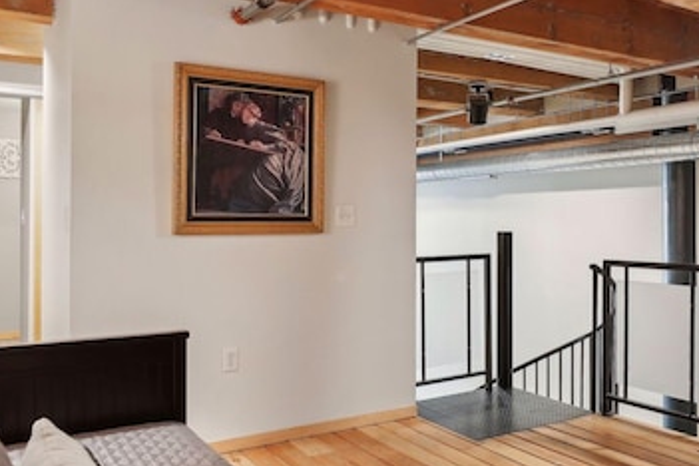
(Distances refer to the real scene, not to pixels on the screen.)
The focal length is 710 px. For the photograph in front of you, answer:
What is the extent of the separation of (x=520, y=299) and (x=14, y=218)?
5058 millimetres

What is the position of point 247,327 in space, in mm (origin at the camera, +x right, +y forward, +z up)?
(-495, 3707, -477)

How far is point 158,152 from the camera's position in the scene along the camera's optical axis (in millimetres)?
3512

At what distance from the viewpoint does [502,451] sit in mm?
3421

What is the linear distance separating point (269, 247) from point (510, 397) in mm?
1861

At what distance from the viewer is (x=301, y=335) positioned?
150 inches

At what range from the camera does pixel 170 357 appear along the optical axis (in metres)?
2.73

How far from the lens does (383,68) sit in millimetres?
4029

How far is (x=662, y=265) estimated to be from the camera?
11.4 ft

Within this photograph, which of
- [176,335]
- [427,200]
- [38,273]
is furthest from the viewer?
[427,200]

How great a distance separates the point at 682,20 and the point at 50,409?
13.3 feet

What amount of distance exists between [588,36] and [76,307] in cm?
299

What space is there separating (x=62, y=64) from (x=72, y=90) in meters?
0.22

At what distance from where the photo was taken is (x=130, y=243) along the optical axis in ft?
11.3

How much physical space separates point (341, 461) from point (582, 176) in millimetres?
4498

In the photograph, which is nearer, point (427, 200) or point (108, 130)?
point (108, 130)

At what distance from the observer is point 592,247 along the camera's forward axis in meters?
6.57

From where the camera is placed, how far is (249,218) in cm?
367

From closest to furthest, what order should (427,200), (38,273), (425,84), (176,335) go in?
(176,335) → (38,273) → (425,84) → (427,200)

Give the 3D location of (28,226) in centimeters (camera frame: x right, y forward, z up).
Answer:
(-213, 520, 5)

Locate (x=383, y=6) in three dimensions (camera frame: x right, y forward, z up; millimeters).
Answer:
(168, 3365, 1068)

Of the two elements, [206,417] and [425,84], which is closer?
[206,417]

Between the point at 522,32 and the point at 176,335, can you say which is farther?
the point at 522,32
